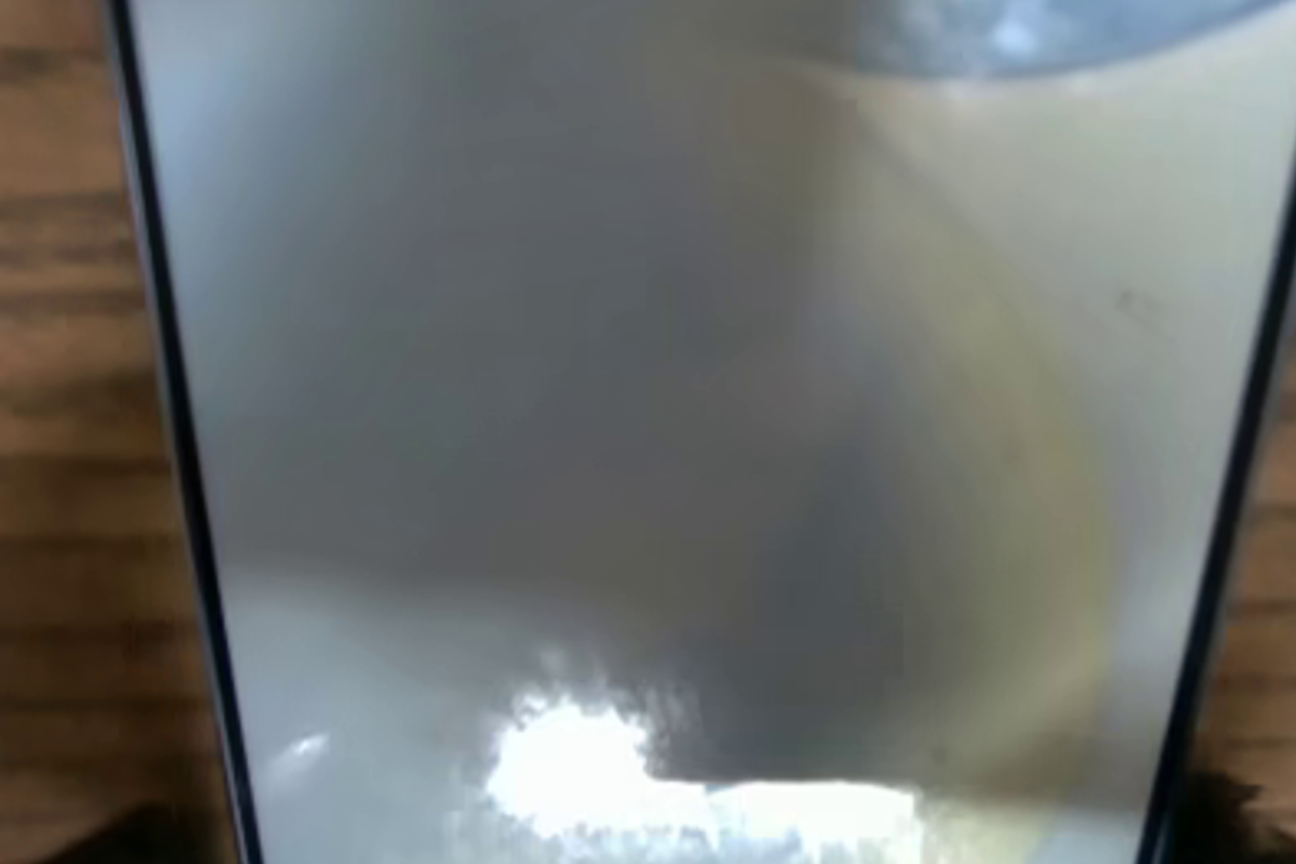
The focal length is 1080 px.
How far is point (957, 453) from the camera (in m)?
0.078
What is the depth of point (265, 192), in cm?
7.3
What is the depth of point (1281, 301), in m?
0.076
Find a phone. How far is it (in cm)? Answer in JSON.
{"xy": [730, 222], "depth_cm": 7.3}
